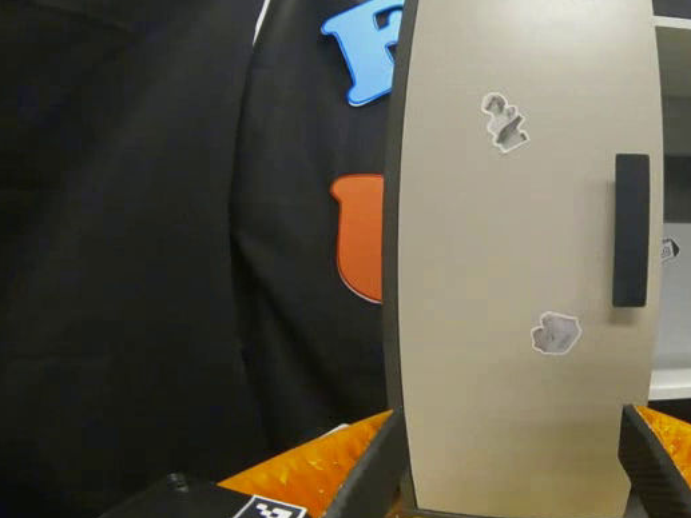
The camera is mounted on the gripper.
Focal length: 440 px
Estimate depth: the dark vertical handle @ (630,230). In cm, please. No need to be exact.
27 cm
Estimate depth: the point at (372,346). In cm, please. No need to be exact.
86 cm
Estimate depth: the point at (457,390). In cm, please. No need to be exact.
38 cm
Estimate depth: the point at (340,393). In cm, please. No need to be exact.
91 cm
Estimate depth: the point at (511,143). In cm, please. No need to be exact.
33 cm
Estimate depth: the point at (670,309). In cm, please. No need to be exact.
52 cm
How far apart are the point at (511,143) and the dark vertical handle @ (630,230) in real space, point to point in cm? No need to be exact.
13 cm
